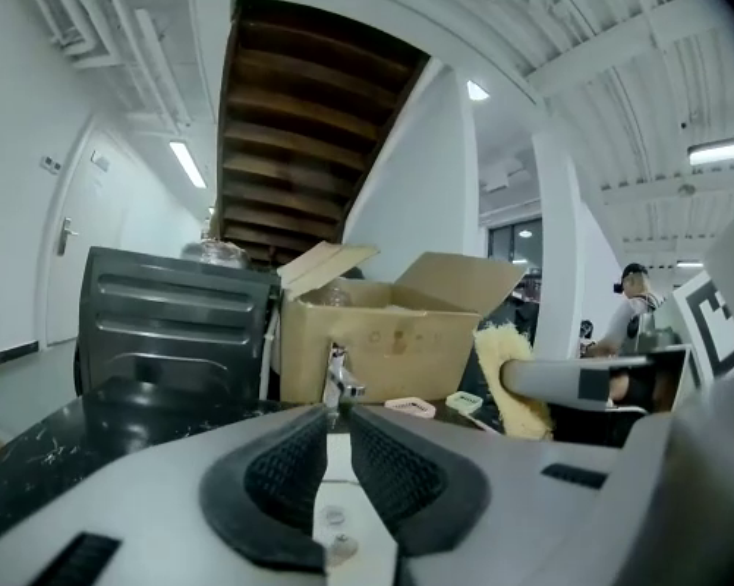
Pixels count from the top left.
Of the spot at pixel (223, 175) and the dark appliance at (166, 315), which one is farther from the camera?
the spot at pixel (223, 175)

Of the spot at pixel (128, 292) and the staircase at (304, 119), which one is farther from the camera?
the staircase at (304, 119)

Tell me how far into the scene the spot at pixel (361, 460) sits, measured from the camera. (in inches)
approximately 3.7 inches

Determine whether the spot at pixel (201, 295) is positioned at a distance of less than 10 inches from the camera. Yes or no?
no

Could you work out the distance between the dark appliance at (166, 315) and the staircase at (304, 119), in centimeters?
approximately 164.8 centimeters

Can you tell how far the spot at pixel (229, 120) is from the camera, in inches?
approximately 49.1 inches

